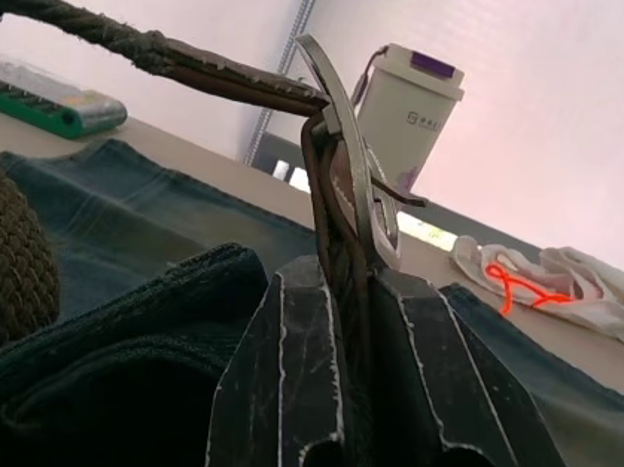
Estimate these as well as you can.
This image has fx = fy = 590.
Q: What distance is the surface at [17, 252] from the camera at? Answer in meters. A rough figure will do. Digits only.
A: 0.13
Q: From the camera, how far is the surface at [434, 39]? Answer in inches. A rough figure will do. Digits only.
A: 32
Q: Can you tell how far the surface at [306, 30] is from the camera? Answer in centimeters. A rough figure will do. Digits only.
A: 83
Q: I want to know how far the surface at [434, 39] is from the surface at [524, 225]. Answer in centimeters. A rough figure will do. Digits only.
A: 29
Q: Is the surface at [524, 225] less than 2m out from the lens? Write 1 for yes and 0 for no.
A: 1
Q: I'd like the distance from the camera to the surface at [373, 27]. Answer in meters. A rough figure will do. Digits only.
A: 0.82
